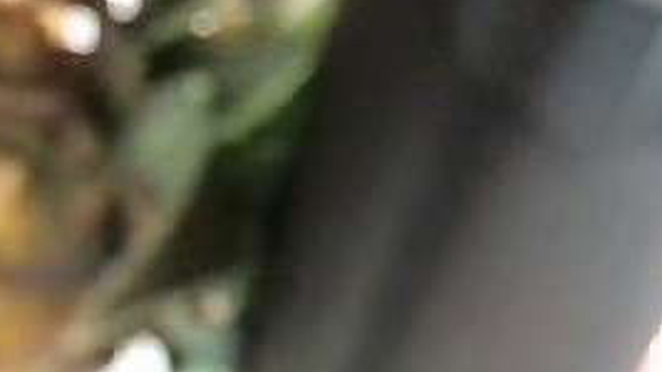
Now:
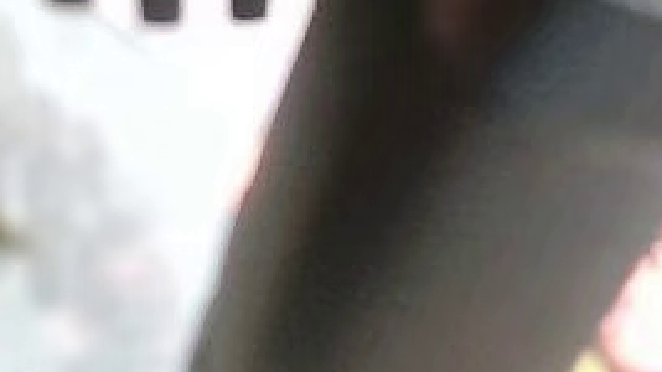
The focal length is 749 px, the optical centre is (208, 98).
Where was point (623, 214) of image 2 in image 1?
on the gripper
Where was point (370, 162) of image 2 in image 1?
on the gripper
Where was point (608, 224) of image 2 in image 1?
on the gripper
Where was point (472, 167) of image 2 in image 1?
on the gripper
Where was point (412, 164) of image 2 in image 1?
on the gripper
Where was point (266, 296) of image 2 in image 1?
on the gripper
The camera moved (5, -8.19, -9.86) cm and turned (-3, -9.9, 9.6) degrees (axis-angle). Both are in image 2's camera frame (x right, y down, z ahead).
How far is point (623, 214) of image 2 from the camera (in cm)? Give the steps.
Same point in image 1: it moves with the camera, so can't triangulate
Depth by eye ≈ 6.3 cm
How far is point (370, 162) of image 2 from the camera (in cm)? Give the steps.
Same point in image 1: it moves with the camera, so can't triangulate
Depth by eye ≈ 7.0 cm
